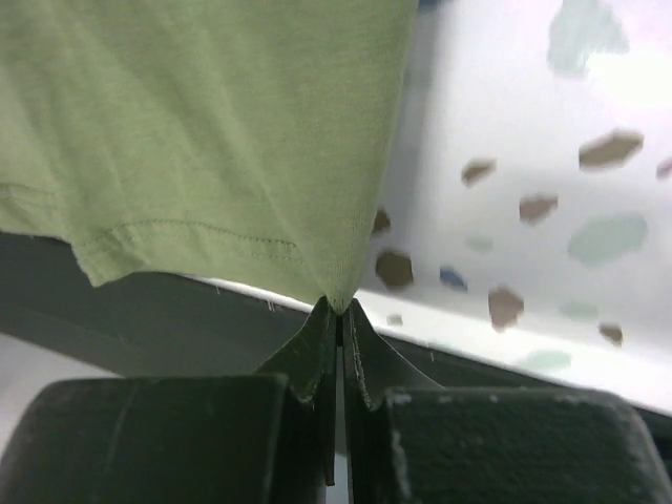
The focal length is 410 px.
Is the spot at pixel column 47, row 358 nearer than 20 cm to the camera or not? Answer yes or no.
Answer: no
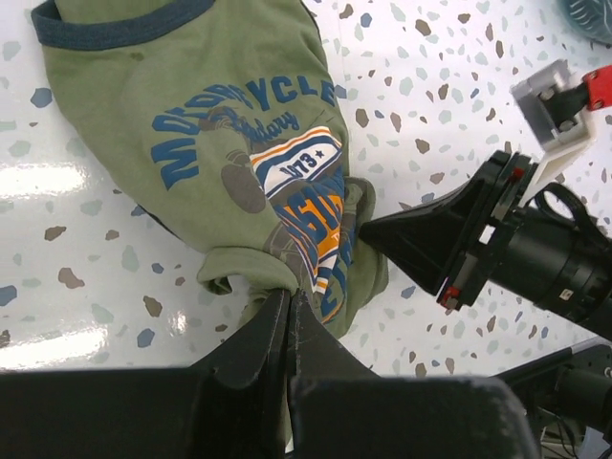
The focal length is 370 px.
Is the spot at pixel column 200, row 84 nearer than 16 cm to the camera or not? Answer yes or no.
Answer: no
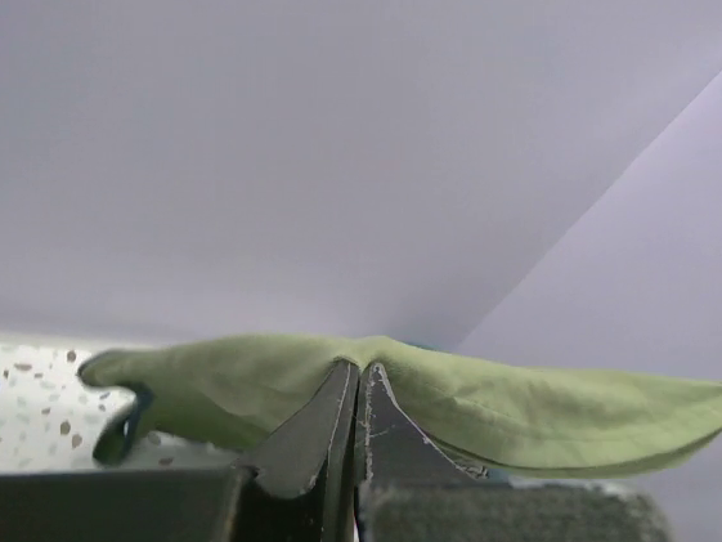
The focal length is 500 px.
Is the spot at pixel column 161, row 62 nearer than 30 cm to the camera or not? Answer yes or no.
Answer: no
